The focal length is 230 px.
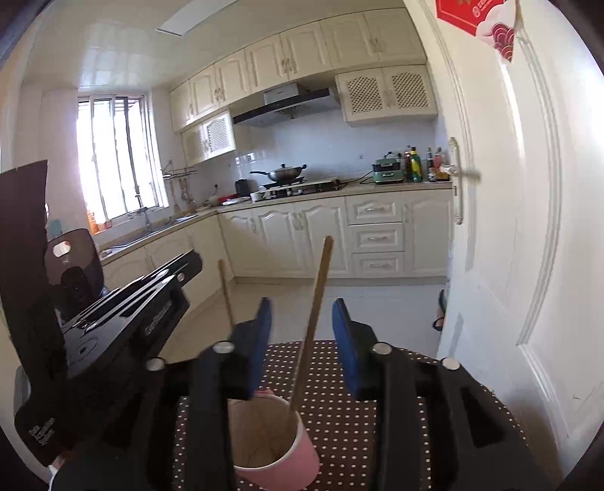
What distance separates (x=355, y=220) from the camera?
1.62 m

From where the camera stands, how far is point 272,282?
83.47 inches

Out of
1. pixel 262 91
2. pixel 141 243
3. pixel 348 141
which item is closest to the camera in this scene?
pixel 141 243

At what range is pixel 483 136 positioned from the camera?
343mm

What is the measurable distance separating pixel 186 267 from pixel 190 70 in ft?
8.44

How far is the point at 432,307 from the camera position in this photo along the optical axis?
52.45 inches

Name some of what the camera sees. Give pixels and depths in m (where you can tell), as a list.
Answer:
- matt pink paper cup (272, 442)
- table (339, 396): 0.258 m

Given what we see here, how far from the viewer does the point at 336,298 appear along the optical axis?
5.618ft

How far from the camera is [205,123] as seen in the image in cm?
203.2

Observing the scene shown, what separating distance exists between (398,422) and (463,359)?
2.372 ft

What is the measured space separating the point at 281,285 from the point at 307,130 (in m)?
1.44

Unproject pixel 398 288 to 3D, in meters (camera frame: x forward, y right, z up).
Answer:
(1.647, 0.736, -0.321)

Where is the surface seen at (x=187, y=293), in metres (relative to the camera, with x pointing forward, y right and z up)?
(1.678, -0.912, -0.376)

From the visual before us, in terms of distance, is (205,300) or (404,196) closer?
(404,196)

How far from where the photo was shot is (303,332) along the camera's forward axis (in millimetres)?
1401

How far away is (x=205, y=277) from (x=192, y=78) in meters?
2.04

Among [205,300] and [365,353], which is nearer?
[365,353]

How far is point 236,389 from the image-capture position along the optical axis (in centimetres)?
5.8
